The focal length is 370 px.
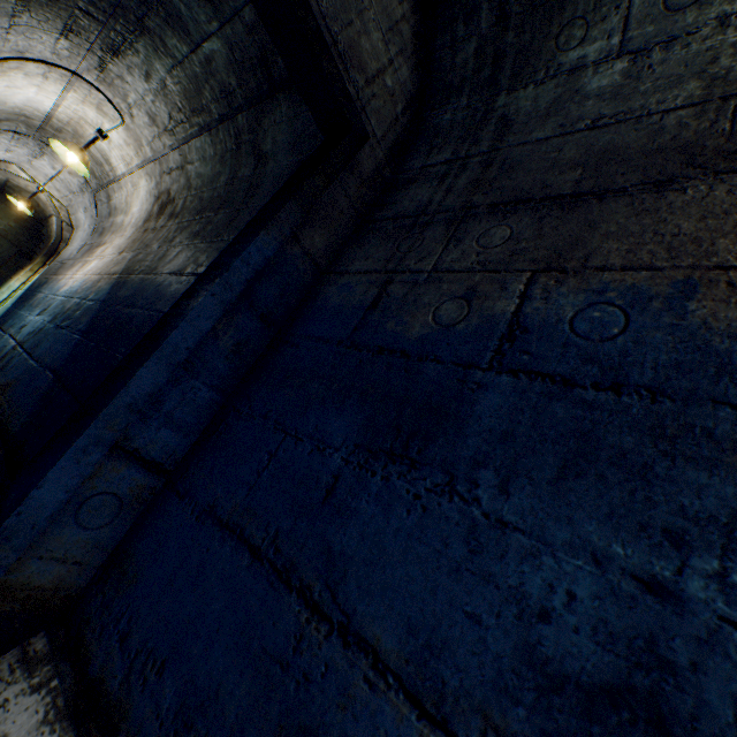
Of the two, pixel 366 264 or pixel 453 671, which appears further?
pixel 366 264

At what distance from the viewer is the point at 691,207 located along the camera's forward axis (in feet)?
2.93

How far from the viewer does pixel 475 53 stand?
1.67m

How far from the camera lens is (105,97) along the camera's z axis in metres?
3.63

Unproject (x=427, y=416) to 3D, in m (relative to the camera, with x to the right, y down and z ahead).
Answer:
(0.14, 0.12, 0.89)

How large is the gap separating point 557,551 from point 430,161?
164 centimetres

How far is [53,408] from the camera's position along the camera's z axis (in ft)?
7.02

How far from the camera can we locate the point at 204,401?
4.23 ft

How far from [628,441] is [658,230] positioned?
0.58m

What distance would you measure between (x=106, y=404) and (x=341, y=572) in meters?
0.82

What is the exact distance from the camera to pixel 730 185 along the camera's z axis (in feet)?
2.88

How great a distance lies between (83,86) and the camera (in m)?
3.70

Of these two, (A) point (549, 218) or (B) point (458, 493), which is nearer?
(B) point (458, 493)

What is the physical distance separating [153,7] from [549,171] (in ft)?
10.3

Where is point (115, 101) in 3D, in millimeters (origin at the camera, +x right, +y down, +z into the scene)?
(-2578, -2719, 3758)

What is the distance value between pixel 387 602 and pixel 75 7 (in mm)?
4269

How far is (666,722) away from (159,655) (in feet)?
3.15

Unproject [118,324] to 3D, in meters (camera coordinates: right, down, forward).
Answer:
(-1.72, -0.30, 2.52)

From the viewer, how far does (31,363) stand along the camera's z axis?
3.00 metres

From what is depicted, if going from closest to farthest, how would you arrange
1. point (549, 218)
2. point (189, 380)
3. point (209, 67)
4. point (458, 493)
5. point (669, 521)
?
point (669, 521) < point (458, 493) < point (549, 218) < point (189, 380) < point (209, 67)

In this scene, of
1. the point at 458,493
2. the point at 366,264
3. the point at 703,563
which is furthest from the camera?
the point at 366,264

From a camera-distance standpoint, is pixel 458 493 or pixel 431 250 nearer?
pixel 458 493

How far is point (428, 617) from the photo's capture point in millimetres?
643
